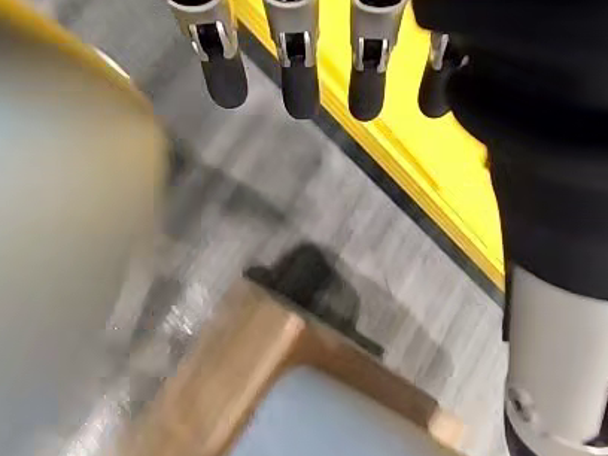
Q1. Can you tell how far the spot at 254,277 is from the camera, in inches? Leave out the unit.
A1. 28.4

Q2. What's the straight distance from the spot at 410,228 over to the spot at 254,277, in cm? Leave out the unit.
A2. 31.6

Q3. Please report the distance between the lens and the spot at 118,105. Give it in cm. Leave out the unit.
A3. 14.9

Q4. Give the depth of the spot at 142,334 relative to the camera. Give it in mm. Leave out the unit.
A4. 607

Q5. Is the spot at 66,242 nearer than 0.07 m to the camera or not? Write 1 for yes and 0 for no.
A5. 0

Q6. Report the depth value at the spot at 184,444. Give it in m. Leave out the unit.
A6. 0.598

